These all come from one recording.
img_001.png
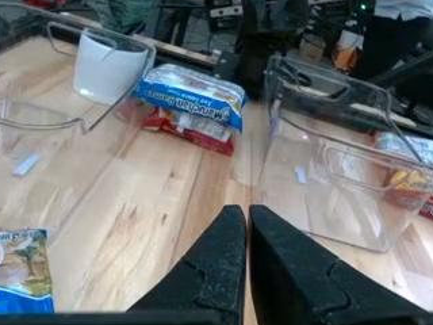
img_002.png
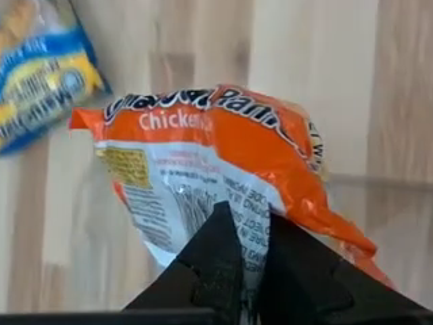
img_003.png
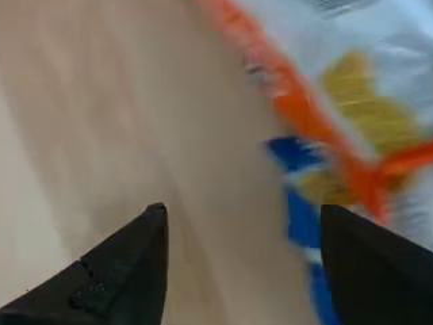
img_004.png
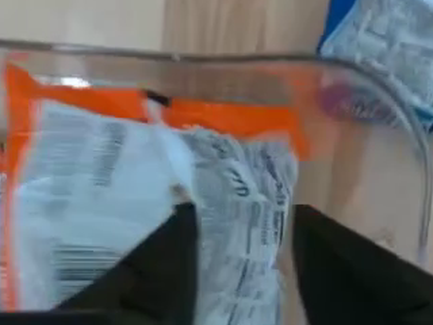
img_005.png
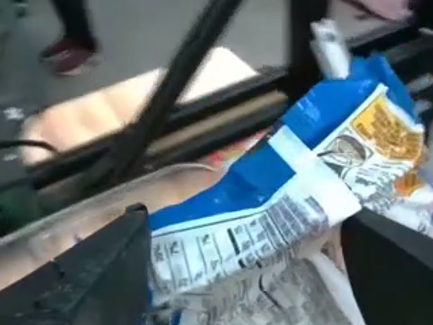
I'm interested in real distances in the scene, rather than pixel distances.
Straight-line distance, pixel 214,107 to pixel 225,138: 45 millimeters.
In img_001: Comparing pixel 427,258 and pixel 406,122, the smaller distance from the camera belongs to pixel 427,258.
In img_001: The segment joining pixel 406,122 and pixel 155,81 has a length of 517 millimeters.
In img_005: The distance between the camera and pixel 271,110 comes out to 432 millimeters.
